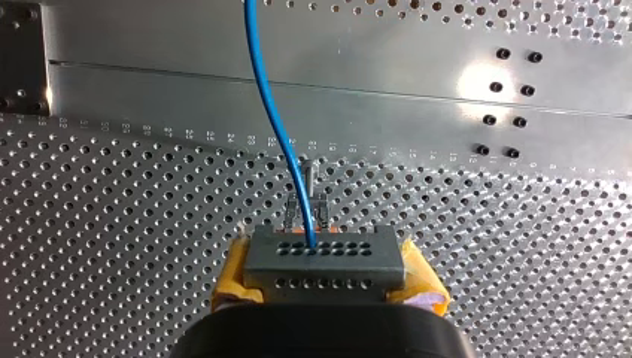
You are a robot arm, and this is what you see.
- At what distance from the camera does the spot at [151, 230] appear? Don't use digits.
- Forty-seven centimetres.
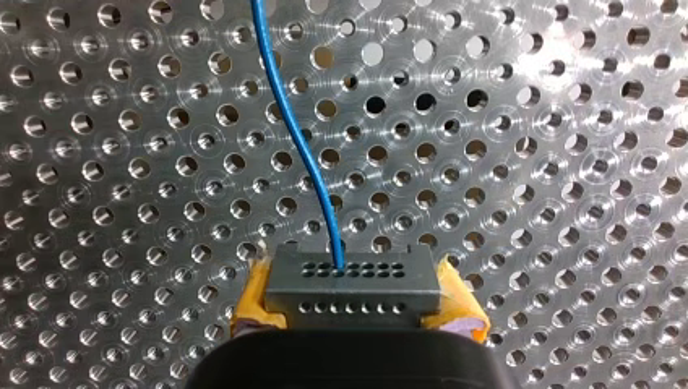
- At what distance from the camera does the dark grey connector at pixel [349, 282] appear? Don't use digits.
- Twelve centimetres.
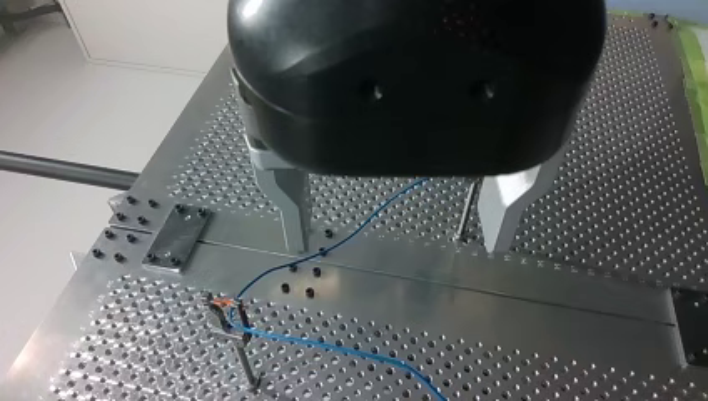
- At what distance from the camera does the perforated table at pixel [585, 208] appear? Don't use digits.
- Sixty-nine centimetres.
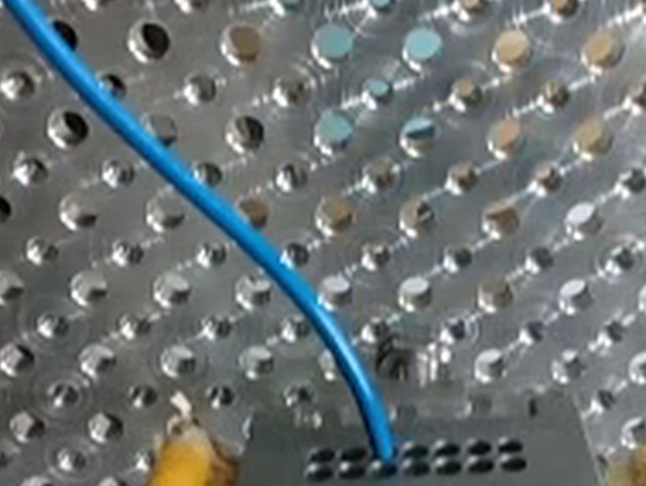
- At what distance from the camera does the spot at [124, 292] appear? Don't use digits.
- Twenty-six centimetres.
